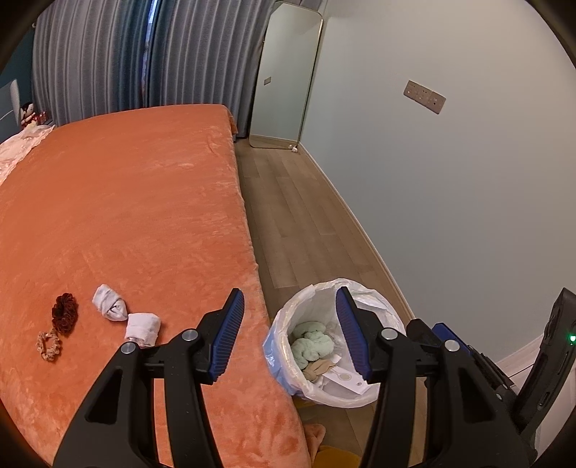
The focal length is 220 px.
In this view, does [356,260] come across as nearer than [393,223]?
No

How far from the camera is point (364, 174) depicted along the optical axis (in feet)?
4.183

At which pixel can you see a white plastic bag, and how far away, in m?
(310, 299), 0.417 m

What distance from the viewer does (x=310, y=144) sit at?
1.863m

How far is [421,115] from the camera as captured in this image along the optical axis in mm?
802

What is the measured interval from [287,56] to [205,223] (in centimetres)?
182.7

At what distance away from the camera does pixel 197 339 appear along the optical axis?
0.265 feet

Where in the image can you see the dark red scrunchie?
[65, 312]

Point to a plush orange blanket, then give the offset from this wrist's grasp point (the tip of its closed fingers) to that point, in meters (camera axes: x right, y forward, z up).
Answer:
(137,202), offset (-0.418, 0.373, 0.123)

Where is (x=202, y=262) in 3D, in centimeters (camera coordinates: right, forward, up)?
(-18.0, 43.3, -5.8)

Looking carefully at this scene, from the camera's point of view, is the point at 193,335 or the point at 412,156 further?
the point at 412,156

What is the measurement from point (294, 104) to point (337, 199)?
1.057m

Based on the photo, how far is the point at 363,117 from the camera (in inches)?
47.14

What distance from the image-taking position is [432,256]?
0.865 meters

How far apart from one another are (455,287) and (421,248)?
0.261m

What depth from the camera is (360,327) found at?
92mm

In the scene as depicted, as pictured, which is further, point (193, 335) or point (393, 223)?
point (393, 223)

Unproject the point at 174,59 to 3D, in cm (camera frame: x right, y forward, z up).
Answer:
(-92.1, 117.8, 139.5)

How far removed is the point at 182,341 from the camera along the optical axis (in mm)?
79

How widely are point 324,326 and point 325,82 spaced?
179.7 cm
